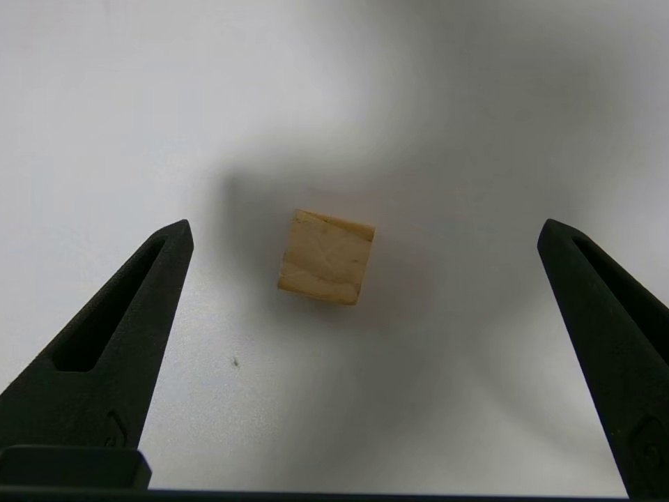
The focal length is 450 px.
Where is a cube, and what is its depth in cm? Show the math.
Location: (327, 256)
Opposite edges: (285, 249), (366, 268)
Size in the image = √((366 - 285)² + (268 - 249)²) = 83 px
Physical size ≈ 2.5 cm
Depth = focal length × physical size / size in the image = 450 × 2.5 / 83 = 13.6 cm
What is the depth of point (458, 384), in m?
0.16
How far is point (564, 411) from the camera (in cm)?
16.3
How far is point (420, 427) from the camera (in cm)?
16.4
